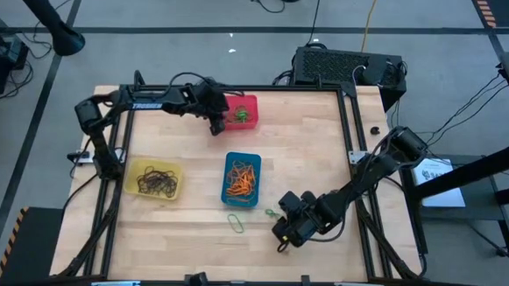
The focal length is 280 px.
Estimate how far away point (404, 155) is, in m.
0.68
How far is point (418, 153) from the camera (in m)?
0.65
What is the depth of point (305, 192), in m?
0.92
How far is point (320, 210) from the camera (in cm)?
72.2
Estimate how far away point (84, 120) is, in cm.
68.6
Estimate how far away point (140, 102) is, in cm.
74.7
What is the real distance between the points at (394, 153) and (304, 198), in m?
0.30
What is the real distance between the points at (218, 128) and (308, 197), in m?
0.37
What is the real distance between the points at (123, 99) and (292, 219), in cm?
60.1
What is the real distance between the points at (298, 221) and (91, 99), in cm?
63.6
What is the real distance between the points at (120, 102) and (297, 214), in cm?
58.3
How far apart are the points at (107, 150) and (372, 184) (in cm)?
75.0
